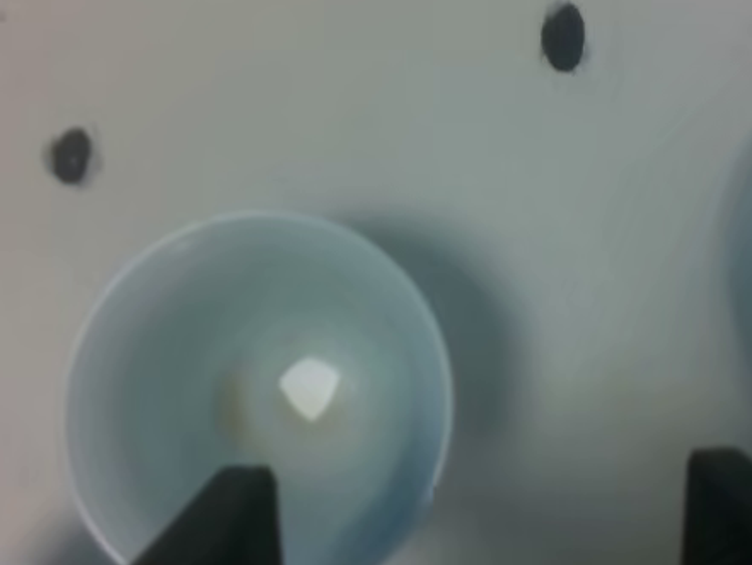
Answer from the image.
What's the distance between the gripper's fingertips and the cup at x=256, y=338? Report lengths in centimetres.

Roughly 6.7 cm.

